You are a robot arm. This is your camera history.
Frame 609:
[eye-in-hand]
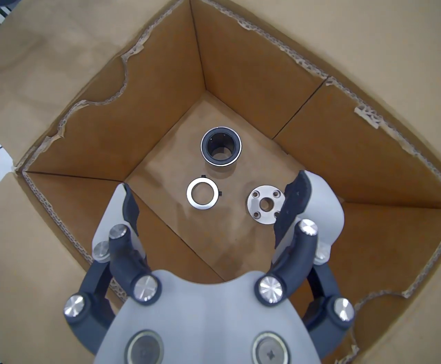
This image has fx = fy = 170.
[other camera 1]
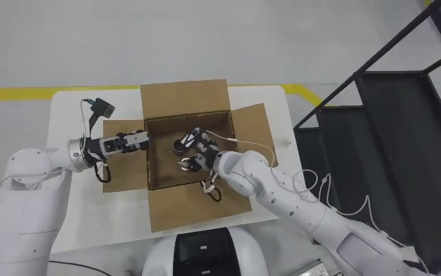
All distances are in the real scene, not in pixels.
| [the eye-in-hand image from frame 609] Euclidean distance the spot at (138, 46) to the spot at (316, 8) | 15cm. |
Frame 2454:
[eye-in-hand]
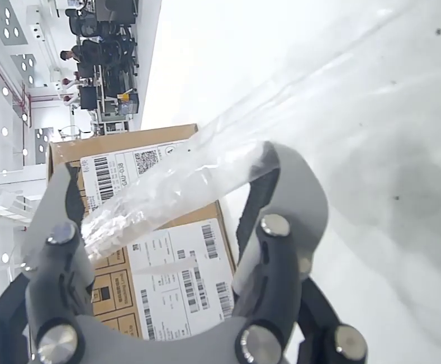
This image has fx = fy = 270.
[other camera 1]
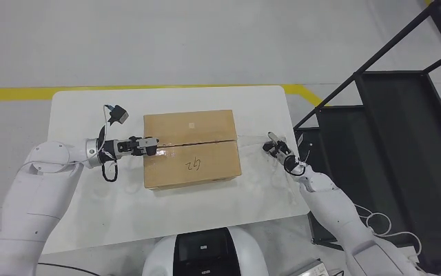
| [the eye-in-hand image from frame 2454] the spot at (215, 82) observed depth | 23cm. |
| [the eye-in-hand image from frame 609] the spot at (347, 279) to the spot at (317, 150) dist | 14cm. |
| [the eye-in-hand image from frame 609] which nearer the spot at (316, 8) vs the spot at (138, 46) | The spot at (316, 8). |
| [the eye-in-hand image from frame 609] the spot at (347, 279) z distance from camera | 15cm. |
